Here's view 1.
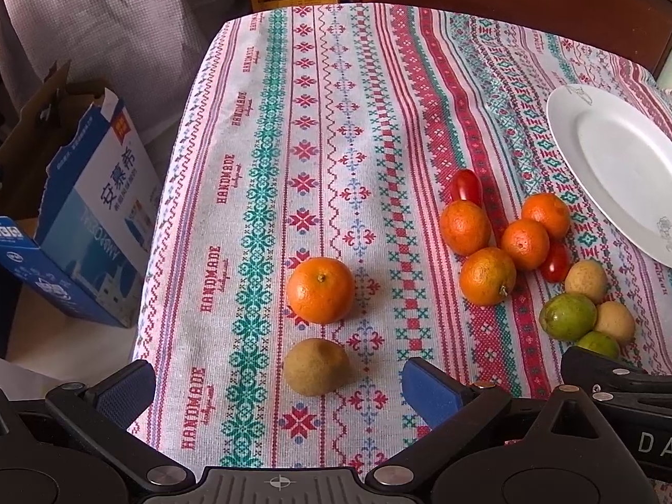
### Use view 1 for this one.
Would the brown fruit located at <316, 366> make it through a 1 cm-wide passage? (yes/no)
No

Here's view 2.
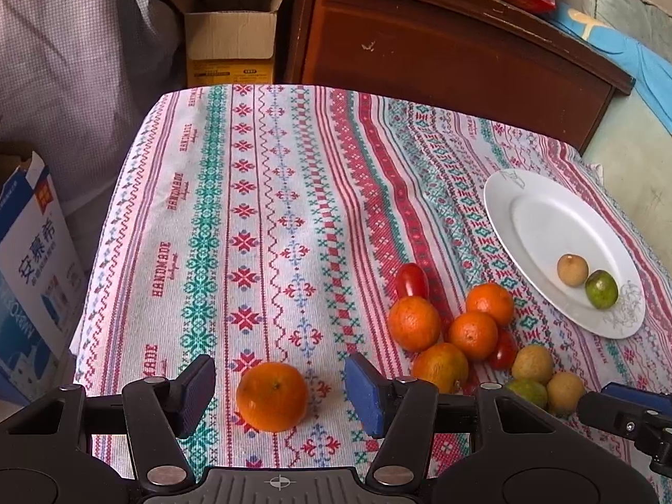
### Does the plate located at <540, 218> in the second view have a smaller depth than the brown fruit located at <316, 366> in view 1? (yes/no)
No

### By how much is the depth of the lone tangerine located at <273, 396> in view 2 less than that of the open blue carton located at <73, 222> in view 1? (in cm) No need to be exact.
24 cm

